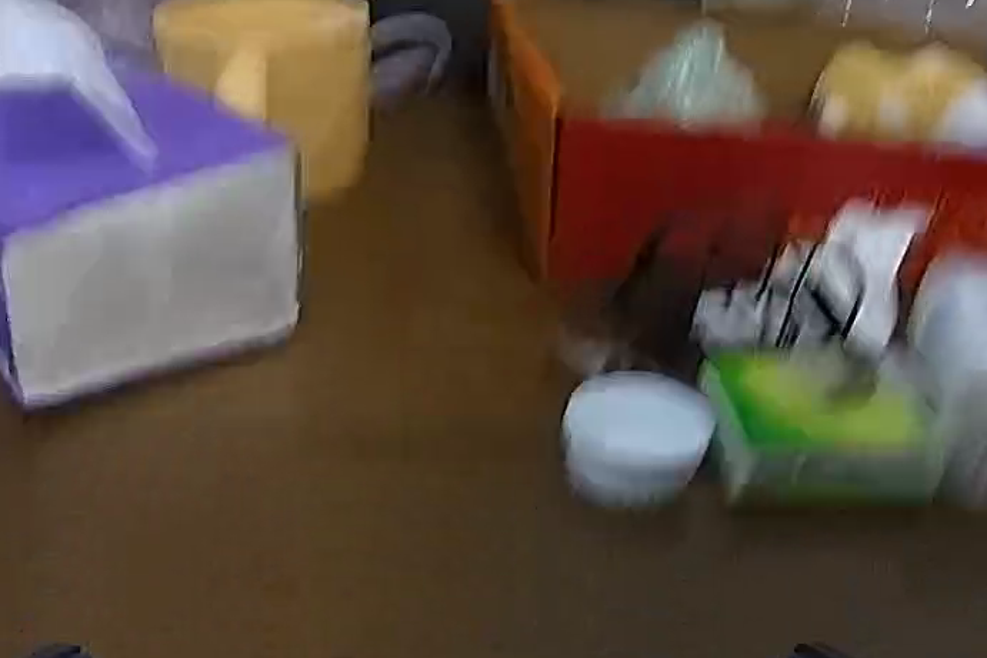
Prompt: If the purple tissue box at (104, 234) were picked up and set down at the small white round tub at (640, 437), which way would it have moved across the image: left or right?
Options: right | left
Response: right

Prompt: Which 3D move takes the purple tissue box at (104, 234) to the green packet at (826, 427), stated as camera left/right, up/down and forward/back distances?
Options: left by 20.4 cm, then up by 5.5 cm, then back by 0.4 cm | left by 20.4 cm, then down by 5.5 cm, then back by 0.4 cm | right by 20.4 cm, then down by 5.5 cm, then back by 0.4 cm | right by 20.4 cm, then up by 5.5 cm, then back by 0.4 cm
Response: right by 20.4 cm, then down by 5.5 cm, then back by 0.4 cm

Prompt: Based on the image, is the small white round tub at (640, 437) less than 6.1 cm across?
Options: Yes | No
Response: Yes

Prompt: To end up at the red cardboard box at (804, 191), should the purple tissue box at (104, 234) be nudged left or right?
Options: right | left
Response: right

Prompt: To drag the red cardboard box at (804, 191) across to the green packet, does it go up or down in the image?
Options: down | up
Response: down

